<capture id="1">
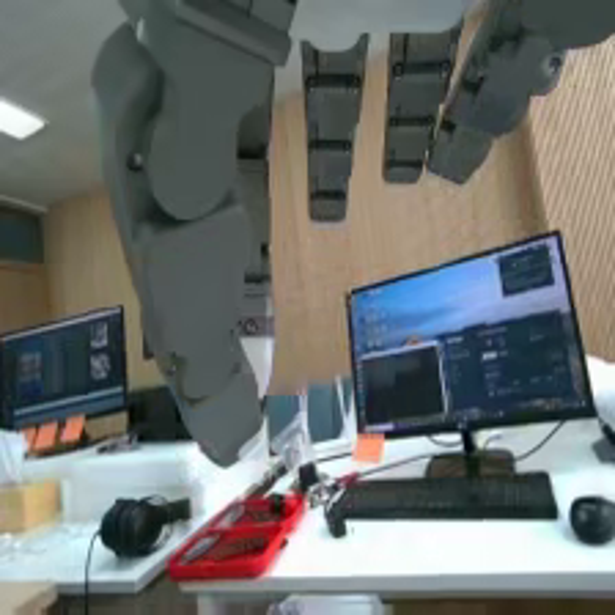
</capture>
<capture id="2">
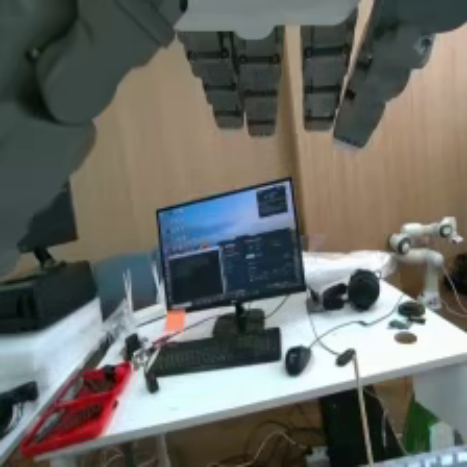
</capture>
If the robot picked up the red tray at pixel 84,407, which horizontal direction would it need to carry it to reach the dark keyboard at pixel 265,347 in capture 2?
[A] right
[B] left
[A]
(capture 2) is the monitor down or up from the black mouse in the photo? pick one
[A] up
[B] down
[A]
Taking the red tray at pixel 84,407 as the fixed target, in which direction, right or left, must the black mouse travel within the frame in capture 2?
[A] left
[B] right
[A]
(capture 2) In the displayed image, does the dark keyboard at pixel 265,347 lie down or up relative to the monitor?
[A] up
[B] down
[B]
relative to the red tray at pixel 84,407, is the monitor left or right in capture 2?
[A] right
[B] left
[A]
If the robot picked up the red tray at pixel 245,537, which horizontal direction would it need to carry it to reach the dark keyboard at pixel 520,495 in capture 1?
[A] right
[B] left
[A]
